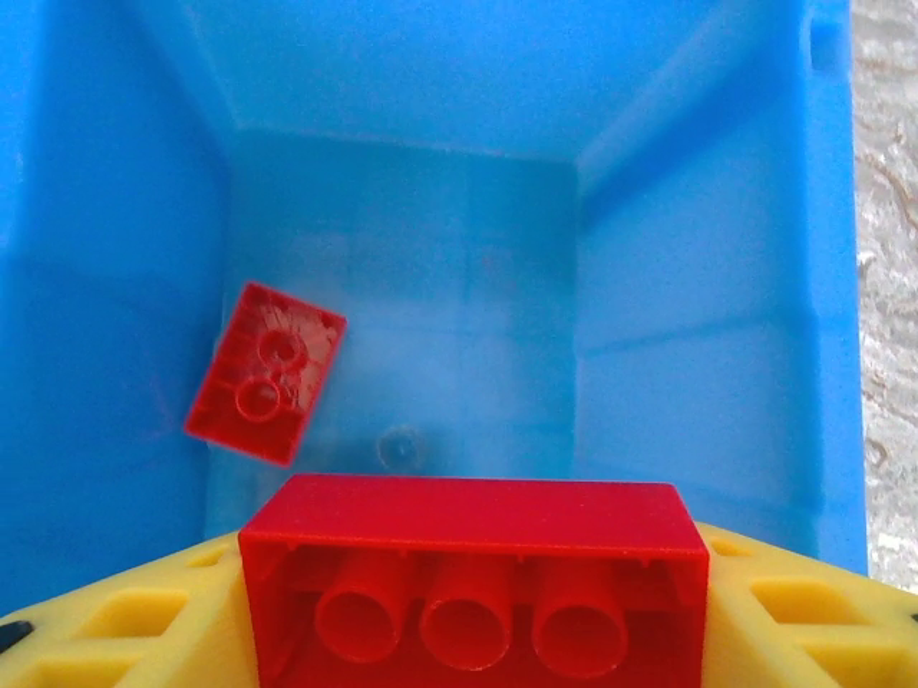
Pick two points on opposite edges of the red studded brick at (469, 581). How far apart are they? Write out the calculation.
True size: about 5.9 cm
Endpoints: (245, 581), (707, 581)
Size in the image = 707 - 245 = 462 px
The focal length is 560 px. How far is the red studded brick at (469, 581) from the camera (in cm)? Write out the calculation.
Depth = focal length * true size / size in the image = 560 * 5.9 / 462 = 7.2 cm
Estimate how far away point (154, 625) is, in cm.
6.3
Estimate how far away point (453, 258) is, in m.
0.20
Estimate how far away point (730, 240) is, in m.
0.13
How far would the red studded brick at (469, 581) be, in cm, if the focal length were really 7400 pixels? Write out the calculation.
Depth = focal length * true size / size in the image = 7400 * 5.9 / 462 = 94.5 cm
